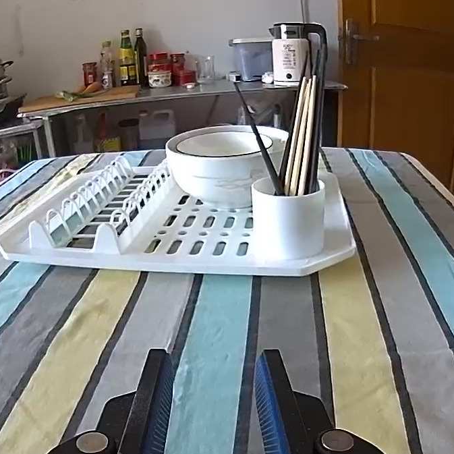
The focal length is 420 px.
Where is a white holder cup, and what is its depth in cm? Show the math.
Pixel: (289, 224)
Edge pixels: (253, 218), (324, 218)
Size in pixels = 324 − 253 = 71 px
Real size ≈ 6.4 cm
Distance = focal length × real size / size in pixels = 420 × 6.4 / 71 = 37.9 cm
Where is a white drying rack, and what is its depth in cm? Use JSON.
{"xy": [125, 215], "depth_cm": 47.0}
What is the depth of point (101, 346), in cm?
30.0
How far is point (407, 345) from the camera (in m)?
0.28
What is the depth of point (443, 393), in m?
0.23
